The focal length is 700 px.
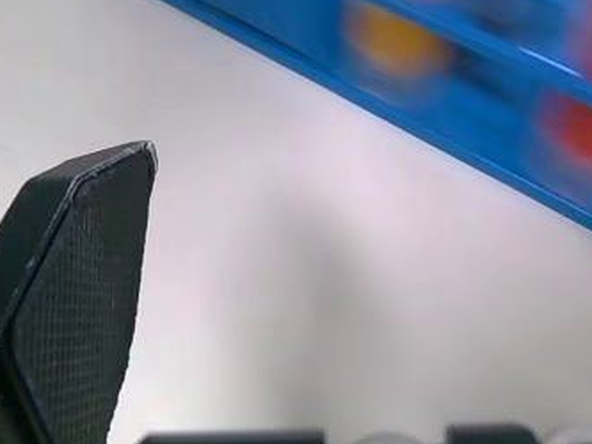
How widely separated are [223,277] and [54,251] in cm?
11.9

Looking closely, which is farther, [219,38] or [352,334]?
[219,38]

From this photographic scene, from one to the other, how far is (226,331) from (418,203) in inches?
2.70

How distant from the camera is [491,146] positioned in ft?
0.700

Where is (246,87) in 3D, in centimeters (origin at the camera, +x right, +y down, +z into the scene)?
(-1.7, -4.6, 23.6)

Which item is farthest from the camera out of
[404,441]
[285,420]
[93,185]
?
[285,420]

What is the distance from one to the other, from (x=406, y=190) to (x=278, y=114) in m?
0.050

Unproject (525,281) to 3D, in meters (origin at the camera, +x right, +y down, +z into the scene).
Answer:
(0.062, 0.016, 0.191)

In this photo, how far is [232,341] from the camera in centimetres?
17.8

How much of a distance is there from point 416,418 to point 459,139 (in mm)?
89

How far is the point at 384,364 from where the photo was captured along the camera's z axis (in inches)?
6.91

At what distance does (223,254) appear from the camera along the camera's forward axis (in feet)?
0.634

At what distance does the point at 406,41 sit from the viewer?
21.7cm

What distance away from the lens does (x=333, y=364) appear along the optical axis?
17.5 centimetres

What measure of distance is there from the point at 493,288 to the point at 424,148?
54 mm

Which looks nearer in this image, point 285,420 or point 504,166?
point 285,420

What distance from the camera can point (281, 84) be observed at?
238 mm

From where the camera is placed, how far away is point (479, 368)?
175mm

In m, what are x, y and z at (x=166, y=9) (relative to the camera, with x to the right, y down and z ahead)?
(-0.049, -0.080, 0.260)

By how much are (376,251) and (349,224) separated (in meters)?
0.011

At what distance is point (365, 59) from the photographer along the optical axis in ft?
0.747

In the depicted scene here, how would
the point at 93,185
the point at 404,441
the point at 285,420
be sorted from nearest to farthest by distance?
the point at 404,441 < the point at 93,185 < the point at 285,420

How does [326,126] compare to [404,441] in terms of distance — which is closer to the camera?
[404,441]
